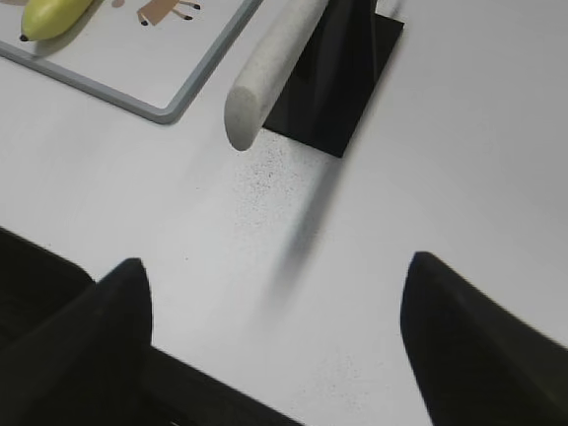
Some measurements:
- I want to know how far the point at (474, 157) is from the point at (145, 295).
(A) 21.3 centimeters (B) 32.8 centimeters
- (B)
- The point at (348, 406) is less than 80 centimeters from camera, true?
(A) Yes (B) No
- (A)
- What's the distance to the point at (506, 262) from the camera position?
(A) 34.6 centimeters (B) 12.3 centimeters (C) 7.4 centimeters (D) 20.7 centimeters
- (A)
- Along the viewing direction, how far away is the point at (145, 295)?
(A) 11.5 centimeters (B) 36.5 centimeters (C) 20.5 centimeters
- (A)
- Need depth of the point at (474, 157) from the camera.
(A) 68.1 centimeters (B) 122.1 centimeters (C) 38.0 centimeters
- (C)
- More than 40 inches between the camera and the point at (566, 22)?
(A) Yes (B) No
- (B)
